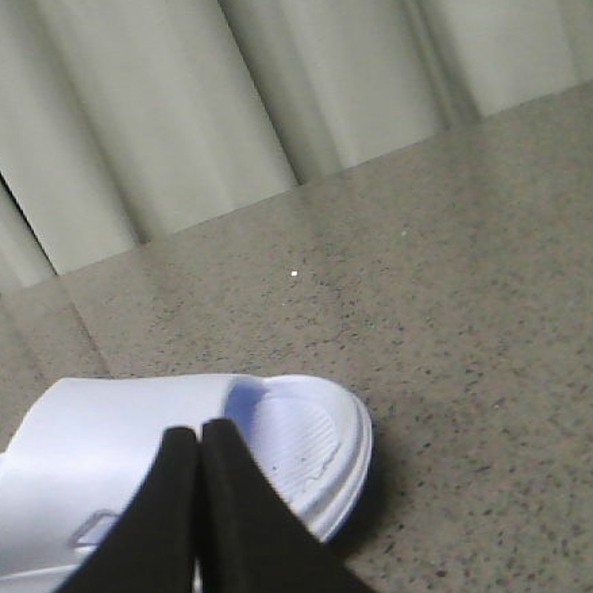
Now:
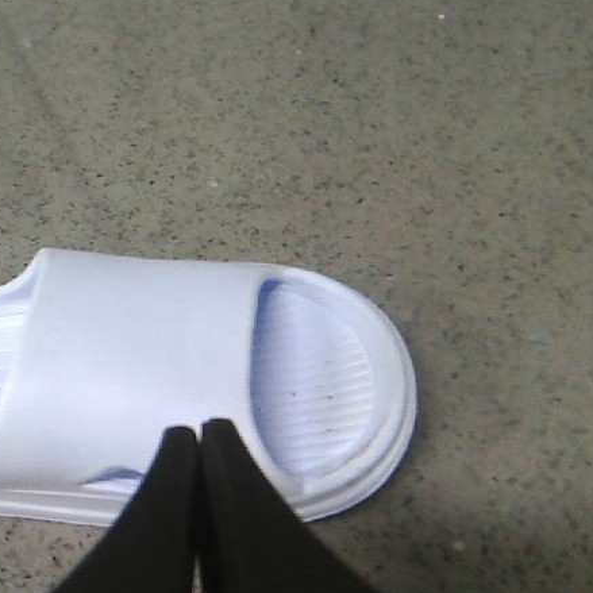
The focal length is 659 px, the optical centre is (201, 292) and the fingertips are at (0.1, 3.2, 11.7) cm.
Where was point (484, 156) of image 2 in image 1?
[442, 301]
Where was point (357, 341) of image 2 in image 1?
[324, 411]
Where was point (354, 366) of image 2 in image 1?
[322, 430]
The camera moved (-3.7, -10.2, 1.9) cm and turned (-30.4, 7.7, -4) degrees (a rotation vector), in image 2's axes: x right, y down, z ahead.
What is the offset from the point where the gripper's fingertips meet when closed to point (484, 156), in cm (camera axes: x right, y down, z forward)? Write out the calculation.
In image 1: (442, 301)
Lens distortion: small
Corrected for the turn = (442, 301) rotated by (30.4, -7.7, 4) degrees = (382, -58)
Shift in y = -58 - 156 = -214 px
Pixels from centre = -58 - 292 = -350 px
Depth = (focal length * move down - pixels from centre * move ahead) / shift = (659 * (-10.2) - (-350) * 1.9) / (-214) = (-6721.8 - (-665)) / (-214) = -6056.8 / (-214) = 28.3 cm
Right of the camera ≈ 12.0 cm
Down from the camera ≈ -5.8 cm
Offset = (right, down, depth) - fingertips = (12.0, -5.8, 28.3) - (0.1, 3.2, 11.7) = (11.9, -9.0, 16.6) cm
Between the fingers? no
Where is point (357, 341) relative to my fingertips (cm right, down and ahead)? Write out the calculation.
In image 1: (324, 411)
Lens distortion: small
Corrected for the turn = (324, 411) rotated by (30.4, -7.7, 4) degrees = (239, 56)
Shift in y = 56 - 341 = -285 px
Pixels from centre = 56 - 292 = -236 px
Depth = (focal length * move down - pixels from centre * move ahead) / shift = (659 * (-10.2) - (-236) * 1.9) / (-285) = (-6721.8 - (-448.4)) / (-285) = -6273.4 / (-285) = 22.0 cm
Right of the camera = (x - centre x) * depth / focal length = (357 - 201) * 22.0 / 659 = 5.2 cm
Down from the camera = (y - centre y) * depth / focal length = (341 - 292) * 22.0 / 659 = 1.6 cm
Offset = (right, down, depth) - fingertips = (5.2, 1.6, 22.0) - (0.1, 3.2, 11.7) = (5.1, -1.6, 10.3) cm
Between the fingers? no
